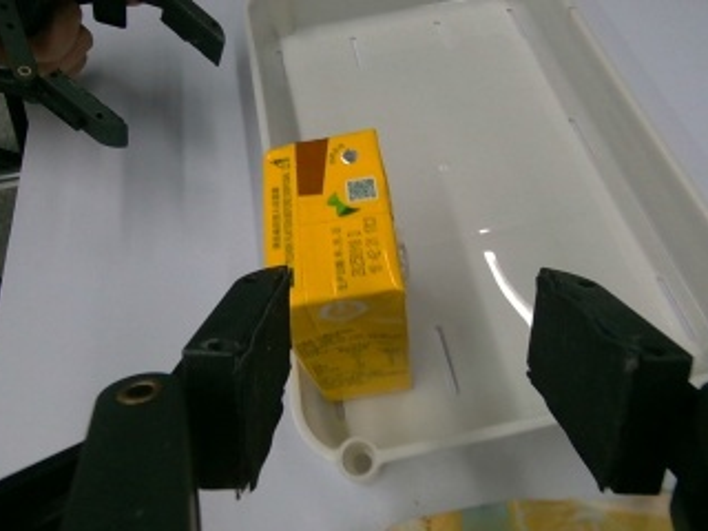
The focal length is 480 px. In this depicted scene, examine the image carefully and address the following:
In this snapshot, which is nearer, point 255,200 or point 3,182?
point 255,200

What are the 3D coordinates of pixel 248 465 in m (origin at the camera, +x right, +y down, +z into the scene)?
(-0.016, 0.031, 0.073)

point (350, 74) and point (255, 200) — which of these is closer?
point (255, 200)

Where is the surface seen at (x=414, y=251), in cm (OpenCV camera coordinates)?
(3.4, -0.8, 26.6)

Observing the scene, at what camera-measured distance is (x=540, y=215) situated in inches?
10.54

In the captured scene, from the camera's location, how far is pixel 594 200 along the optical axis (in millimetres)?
269

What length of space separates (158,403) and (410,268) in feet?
0.673

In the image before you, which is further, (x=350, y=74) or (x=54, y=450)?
(x=350, y=74)

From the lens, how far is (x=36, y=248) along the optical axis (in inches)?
11.53

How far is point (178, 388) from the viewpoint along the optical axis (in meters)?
0.067

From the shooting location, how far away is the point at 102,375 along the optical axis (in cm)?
25.1

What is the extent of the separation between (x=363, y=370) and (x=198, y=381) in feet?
0.429

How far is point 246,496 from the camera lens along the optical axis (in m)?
0.216

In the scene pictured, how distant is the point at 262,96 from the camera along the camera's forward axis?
0.282 meters

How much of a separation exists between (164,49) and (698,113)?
380 mm

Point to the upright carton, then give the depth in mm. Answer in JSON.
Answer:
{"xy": [339, 266], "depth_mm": 142}

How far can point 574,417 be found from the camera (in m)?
0.082

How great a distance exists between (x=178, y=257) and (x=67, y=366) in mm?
80
